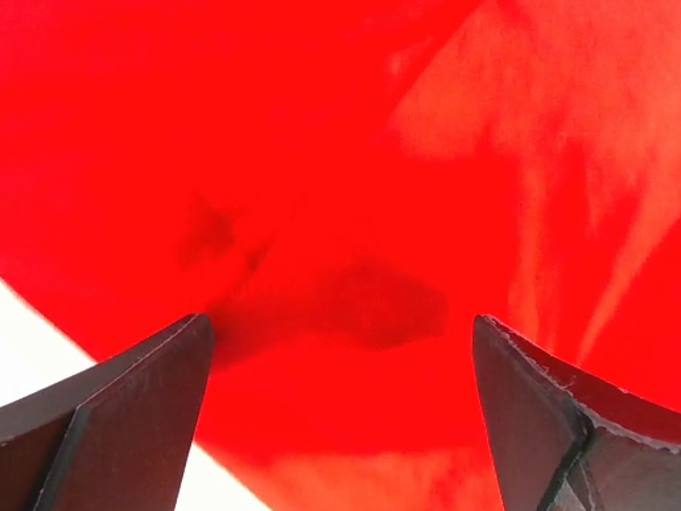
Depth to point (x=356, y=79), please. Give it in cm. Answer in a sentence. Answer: The estimated depth of point (x=356, y=79) from the camera is 14.2 cm.
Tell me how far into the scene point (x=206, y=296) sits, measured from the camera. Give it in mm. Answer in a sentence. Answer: The range from the camera to point (x=206, y=296) is 165 mm.
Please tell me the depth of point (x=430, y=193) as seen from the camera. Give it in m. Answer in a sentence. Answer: From the viewpoint of this photo, point (x=430, y=193) is 0.152 m away.
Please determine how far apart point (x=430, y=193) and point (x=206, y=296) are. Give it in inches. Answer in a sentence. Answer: In the real scene, point (x=430, y=193) and point (x=206, y=296) are separated by 3.0 in, point to point.
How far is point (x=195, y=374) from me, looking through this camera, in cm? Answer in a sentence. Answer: The range from the camera to point (x=195, y=374) is 13.6 cm.
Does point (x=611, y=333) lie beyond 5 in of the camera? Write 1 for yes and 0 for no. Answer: 1
